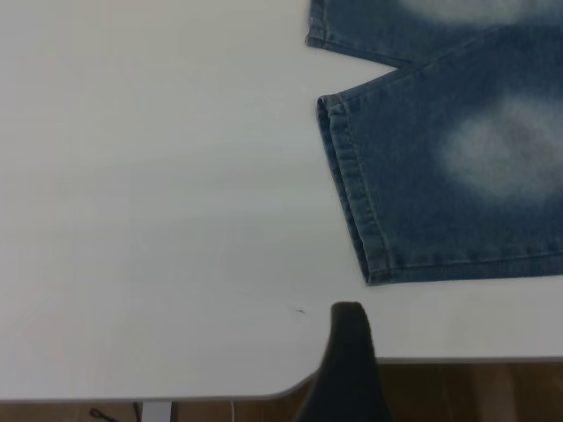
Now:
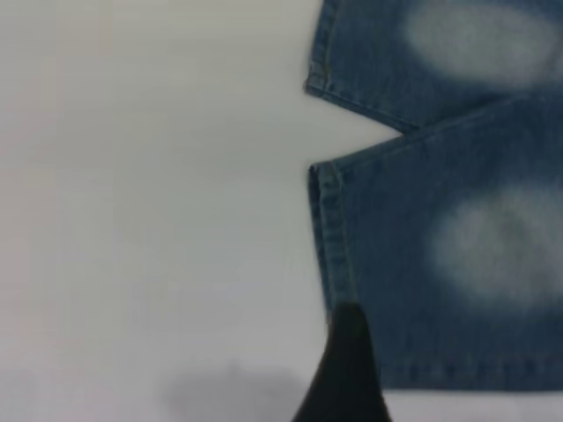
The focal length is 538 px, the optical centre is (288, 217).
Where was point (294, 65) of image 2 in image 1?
[298, 24]
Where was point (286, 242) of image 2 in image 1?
[301, 165]
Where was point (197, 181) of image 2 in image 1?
[217, 122]
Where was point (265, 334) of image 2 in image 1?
[288, 242]
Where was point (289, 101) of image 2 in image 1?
[295, 52]
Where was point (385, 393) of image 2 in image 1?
[405, 280]
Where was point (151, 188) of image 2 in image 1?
[176, 130]
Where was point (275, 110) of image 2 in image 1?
[283, 60]
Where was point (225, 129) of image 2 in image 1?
[239, 78]
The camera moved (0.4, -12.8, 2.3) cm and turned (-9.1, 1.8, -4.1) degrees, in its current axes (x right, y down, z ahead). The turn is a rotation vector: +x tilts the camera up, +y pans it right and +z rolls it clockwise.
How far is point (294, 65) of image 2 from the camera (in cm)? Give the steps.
Same point in image 1: (298, 24)
Lens distortion: small
With the camera's turn undone = (298, 24) rotated by (9.1, -1.8, 4.1) degrees = (299, -78)
Parallax in y = -78 − 65 = -143 px
Pixels from centre = -78 − 217 = -295 px
Depth = (focal length × move down − pixels from centre × move ahead) ÷ parallax = (538 × (-12.8) − (-295) × 2.3) ÷ (-143) = (-6886.4 − (-678.5)) ÷ (-143) = -6207.9 ÷ (-143) = 43.4 cm
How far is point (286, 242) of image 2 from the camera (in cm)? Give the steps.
Same point in image 1: (301, 165)
Lens distortion: small
With the camera's turn undone = (301, 165) rotated by (9.1, -1.8, 4.1) degrees = (291, 77)
Parallax in y = 77 − 242 = -165 px
Pixels from centre = 77 − 217 = -140 px
Depth = (focal length × move down − pixels from centre × move ahead) ÷ parallax = (538 × (-12.8) − (-140) × 2.3) ÷ (-165) = (-6886.4 − (-322)) ÷ (-165) = -6564.4 ÷ (-165) = 39.8 cm
